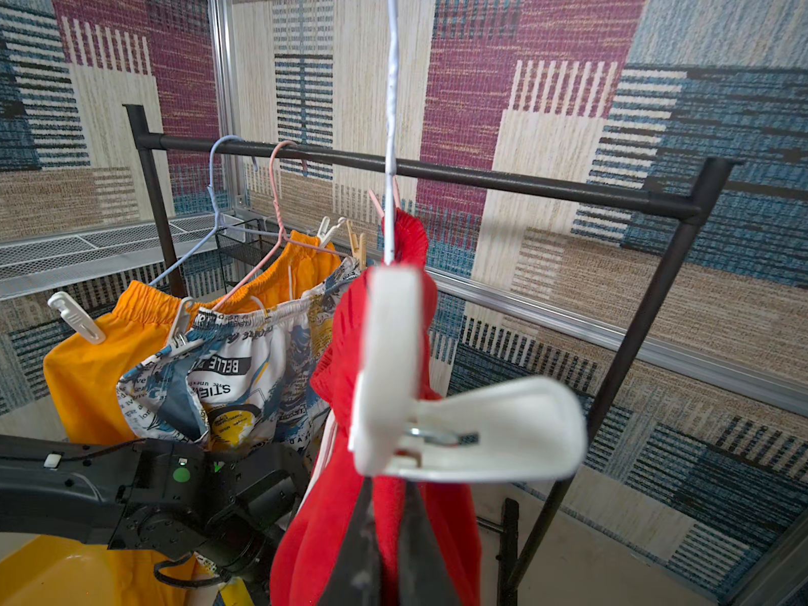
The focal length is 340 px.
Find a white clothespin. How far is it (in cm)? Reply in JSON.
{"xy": [61, 301], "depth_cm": 30.5}
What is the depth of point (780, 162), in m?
0.400
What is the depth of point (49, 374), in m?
0.328
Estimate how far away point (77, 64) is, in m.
0.573
